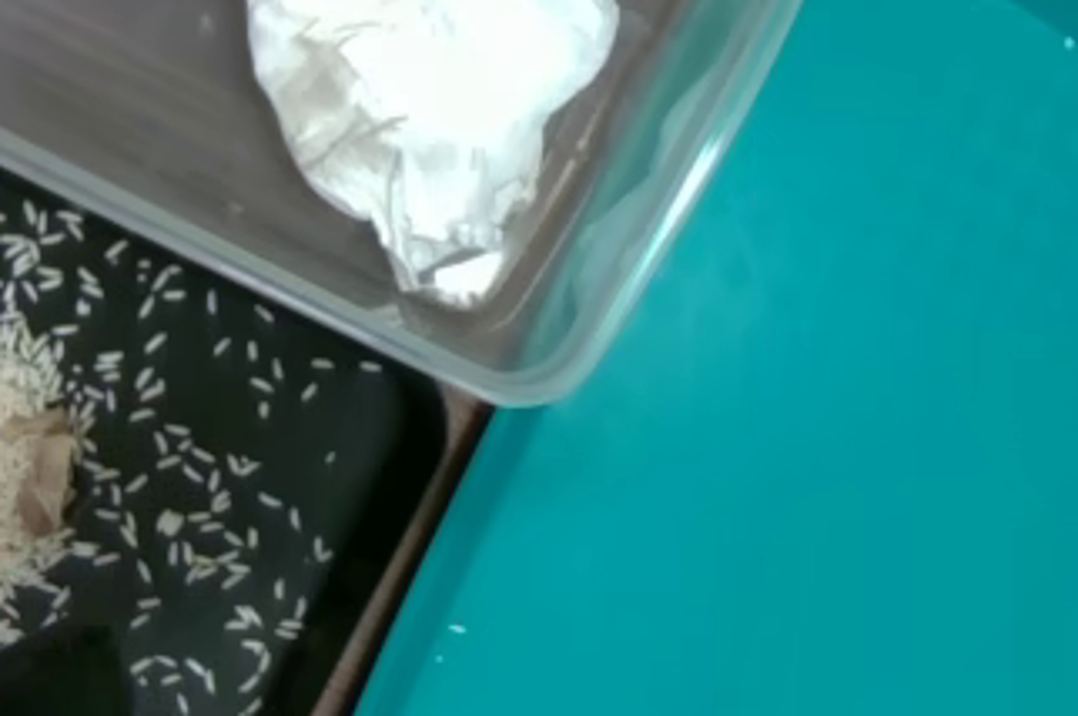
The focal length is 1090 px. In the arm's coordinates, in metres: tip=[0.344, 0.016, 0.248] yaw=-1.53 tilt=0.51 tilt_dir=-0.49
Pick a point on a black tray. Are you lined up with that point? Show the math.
Black tray: at (349, 443)
Spot straight below the gripper: (433, 384)
Error right in the image ≈ -0.025 m
Error up in the image ≈ -0.018 m
Image right, in the arm's axes = (cos(yaw), sin(yaw)) = (cos(-1.53), sin(-1.53)) = (0.041, -0.999)
Image up, in the arm's axes = (-sin(yaw), cos(yaw)) = (0.999, 0.041)
Move = error right · image right + error up · image up = -0.025 · (0.041, -0.999) + (-0.018) · (0.999, 0.041) = (-0.019, 0.024) m
Target = tip + move = (0.344, 0.016) + (-0.019, 0.024) = (0.325, 0.040) m
Length of the move = √((-0.019)² + 0.024²) = 0.031 m
Lined up (within 0.02 m)? 0.031 ≥ 0.02, so no
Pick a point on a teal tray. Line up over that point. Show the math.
Teal tray: at (831, 570)
Spot straight below the gripper: (433, 384)
Error right in the image ≈ 0.136 m
Error up in the image ≈ -0.068 m
Image right, in the arm's axes = (cos(yaw), sin(yaw)) = (cos(-1.53), sin(-1.53)) = (0.041, -0.999)
Image up, in the arm's axes = (-sin(yaw), cos(yaw)) = (0.999, 0.041)
Move = error right · image right + error up · image up = 0.136 · (0.041, -0.999) + (-0.068) · (0.999, 0.041) = (-0.062, -0.139) m
Target = tip + move = (0.344, 0.016) + (-0.062, -0.139) = (0.282, -0.123) m
Length of the move = √((-0.062)² + (-0.139)²) = 0.152 m
Lined up already (within 0.02 m)? 0.152 ≥ 0.02, so no
